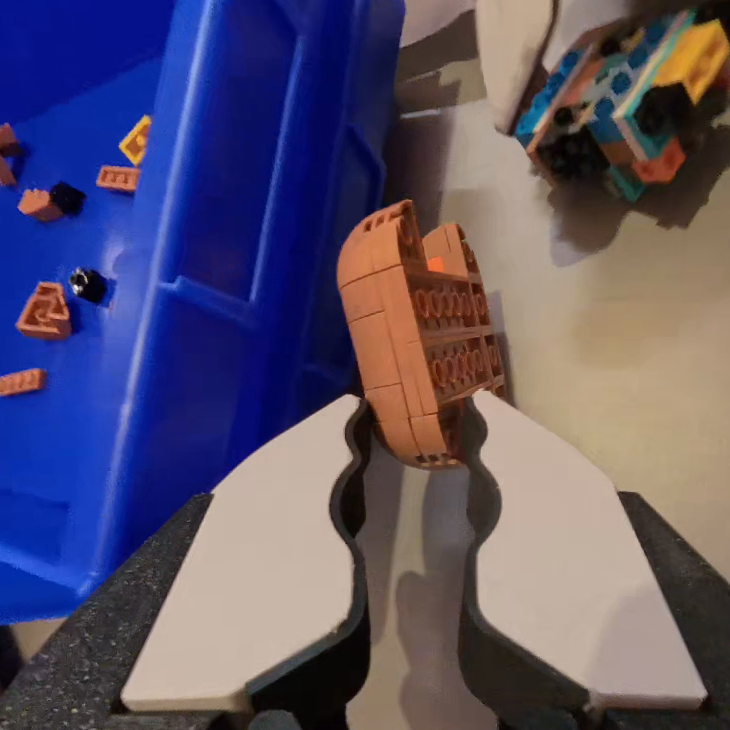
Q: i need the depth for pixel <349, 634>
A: Depth: 2.6 inches.
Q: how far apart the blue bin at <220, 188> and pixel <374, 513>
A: They're about 4.6 inches apart.
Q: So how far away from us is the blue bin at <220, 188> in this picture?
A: Around 5.0 inches.
